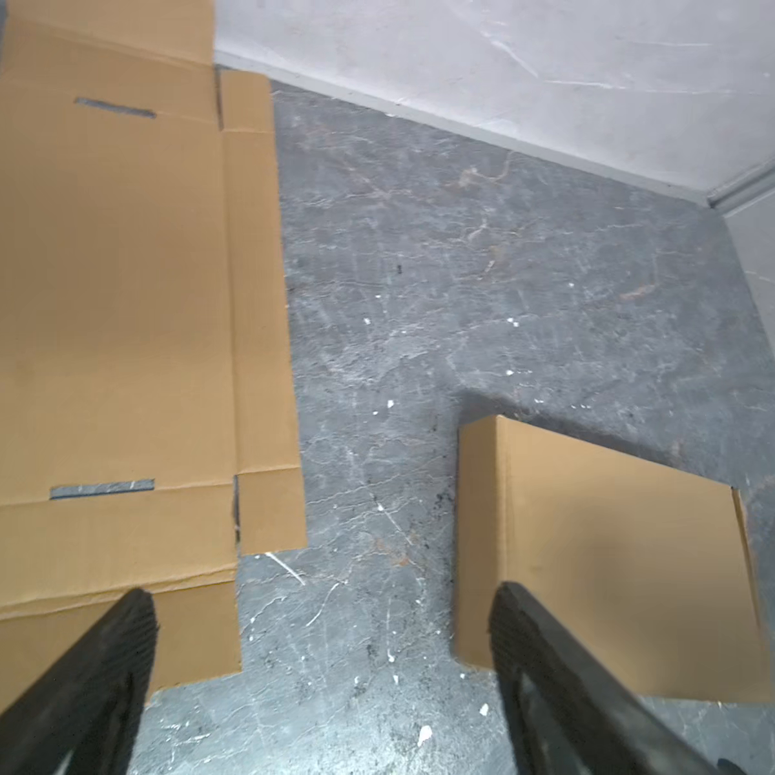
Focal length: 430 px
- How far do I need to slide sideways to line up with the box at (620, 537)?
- 24.1 centimetres right.
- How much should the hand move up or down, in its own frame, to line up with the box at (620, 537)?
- 18.4 centimetres down.
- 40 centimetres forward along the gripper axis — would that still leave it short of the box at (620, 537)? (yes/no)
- No.
